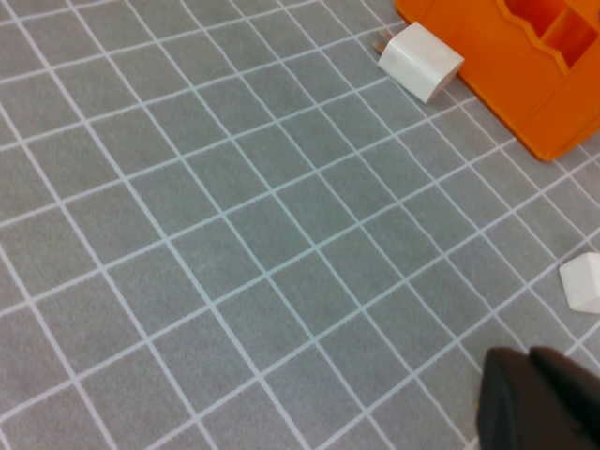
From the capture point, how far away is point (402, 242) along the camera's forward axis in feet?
1.242

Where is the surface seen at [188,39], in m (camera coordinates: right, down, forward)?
(-0.080, -0.145, 0.419)

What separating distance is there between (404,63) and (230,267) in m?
0.236

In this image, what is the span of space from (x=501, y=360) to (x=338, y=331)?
8.93 inches

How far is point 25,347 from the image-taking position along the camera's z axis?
28.1 cm

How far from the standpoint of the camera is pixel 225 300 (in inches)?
12.67

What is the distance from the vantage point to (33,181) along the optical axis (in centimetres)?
32.7

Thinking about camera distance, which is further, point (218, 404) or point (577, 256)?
point (577, 256)

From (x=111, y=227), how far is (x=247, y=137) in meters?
0.113

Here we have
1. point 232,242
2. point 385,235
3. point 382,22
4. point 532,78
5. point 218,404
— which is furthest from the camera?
point 382,22

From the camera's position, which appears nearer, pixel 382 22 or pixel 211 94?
pixel 211 94

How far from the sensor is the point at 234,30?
43.8 cm

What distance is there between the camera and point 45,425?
26.6 cm

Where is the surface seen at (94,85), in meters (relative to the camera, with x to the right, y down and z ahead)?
(-0.133, -0.099, 0.373)

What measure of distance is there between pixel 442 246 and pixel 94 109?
24.5cm

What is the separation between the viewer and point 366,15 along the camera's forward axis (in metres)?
0.494

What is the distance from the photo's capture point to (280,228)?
35.7 cm

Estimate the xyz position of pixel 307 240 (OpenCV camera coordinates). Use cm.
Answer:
(0.6, 0.2, 35.8)

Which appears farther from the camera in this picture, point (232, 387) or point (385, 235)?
point (385, 235)

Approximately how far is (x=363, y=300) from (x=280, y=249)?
5.9 cm

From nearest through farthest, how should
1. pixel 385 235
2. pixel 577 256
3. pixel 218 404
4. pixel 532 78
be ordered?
pixel 218 404
pixel 385 235
pixel 577 256
pixel 532 78

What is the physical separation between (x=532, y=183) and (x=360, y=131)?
0.143m

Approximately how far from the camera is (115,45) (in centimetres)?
39.6
